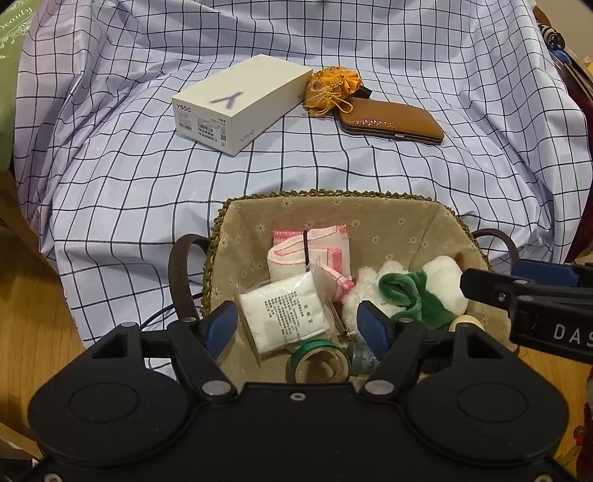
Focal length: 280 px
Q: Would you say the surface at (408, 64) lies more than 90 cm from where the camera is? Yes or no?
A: No.
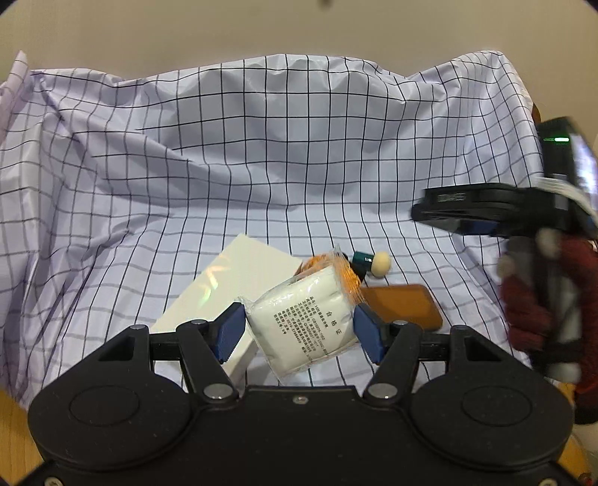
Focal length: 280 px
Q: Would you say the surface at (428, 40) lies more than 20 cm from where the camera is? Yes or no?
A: Yes.
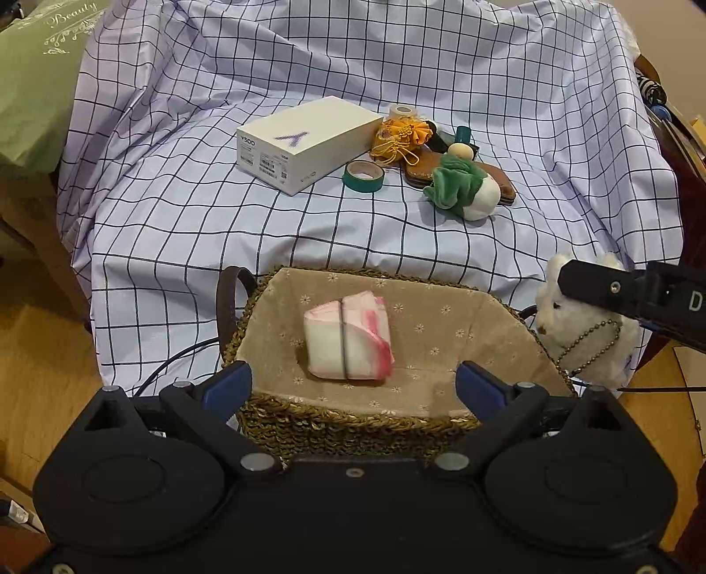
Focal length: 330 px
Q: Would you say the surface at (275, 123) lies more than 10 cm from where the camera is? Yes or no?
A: Yes.
